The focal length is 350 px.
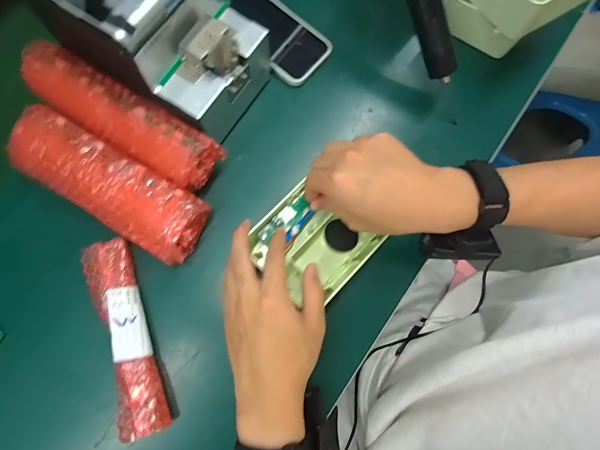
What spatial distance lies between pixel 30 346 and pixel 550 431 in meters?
0.47

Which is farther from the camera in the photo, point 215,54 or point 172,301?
point 172,301

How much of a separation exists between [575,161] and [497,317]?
0.16 metres

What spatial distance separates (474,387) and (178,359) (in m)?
0.28

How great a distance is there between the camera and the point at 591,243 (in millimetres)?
338

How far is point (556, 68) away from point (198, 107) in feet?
2.46

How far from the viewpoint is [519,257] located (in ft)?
1.41

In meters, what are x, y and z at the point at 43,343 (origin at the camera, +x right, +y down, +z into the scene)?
(-0.277, 0.128, 0.377)

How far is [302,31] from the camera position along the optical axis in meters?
0.45

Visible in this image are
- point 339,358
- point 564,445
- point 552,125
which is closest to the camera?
point 564,445

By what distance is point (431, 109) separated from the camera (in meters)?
0.46

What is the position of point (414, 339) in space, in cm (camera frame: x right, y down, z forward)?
(13.0, 13.0, 39.5)

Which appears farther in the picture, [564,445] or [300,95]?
[300,95]

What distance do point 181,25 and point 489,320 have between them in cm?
41.1

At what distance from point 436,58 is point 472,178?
0.18 meters

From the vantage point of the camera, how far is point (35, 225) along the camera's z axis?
0.44 metres

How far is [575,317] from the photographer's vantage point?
0.713ft

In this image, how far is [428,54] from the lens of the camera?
40.5 centimetres

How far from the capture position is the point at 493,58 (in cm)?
46.6

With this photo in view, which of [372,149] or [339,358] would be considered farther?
[339,358]

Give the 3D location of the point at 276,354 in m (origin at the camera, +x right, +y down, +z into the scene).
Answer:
(-0.020, 0.109, 0.293)

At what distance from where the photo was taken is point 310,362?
30.0cm

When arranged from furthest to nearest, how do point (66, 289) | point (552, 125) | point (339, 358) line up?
point (552, 125) > point (66, 289) > point (339, 358)
